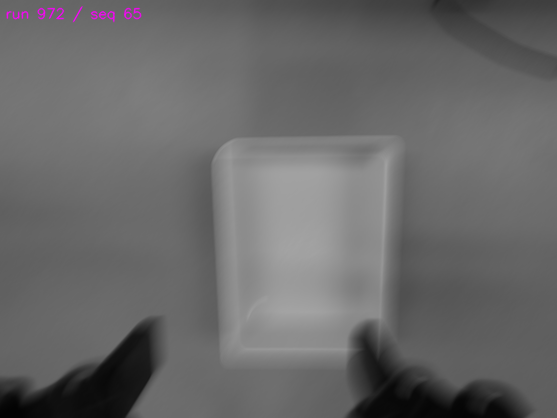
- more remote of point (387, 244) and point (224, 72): point (224, 72)
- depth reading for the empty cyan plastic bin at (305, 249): 58 centimeters
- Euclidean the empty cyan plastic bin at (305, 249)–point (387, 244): 15 centimeters
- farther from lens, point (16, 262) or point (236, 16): point (16, 262)
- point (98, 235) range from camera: 60 centimeters
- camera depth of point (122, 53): 55 centimeters
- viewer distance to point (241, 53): 54 centimeters
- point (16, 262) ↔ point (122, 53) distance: 42 centimeters
